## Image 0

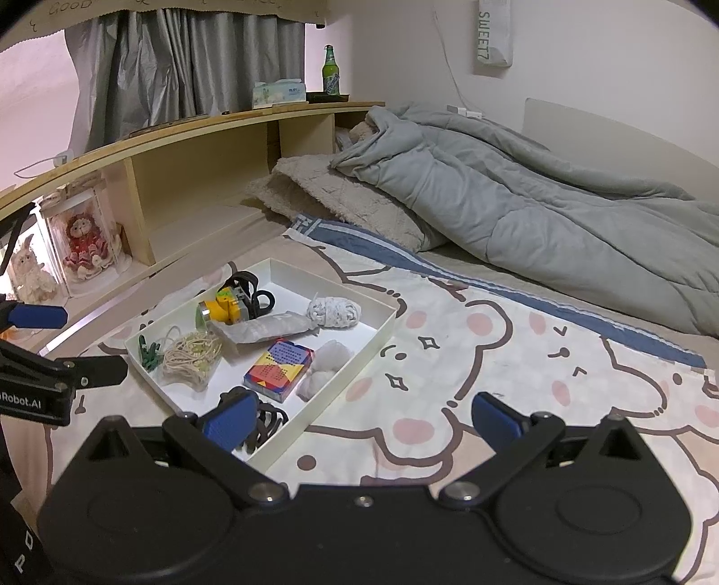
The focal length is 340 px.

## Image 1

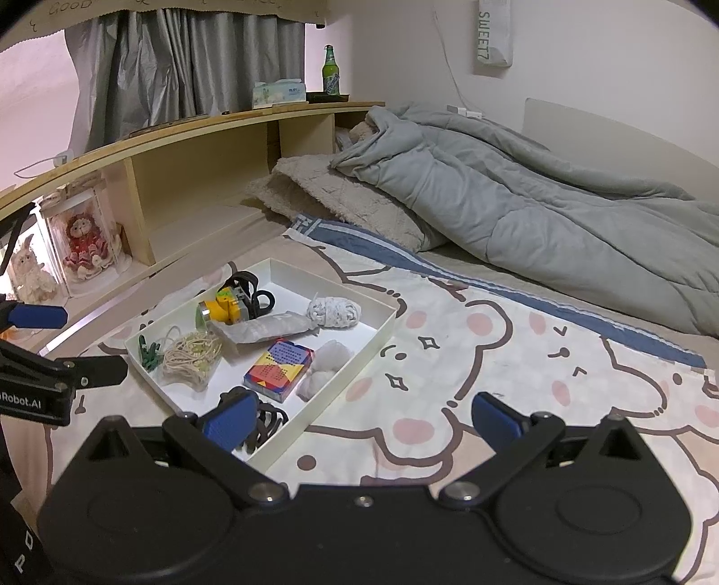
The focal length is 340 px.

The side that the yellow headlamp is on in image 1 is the left.
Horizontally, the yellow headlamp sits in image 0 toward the left.
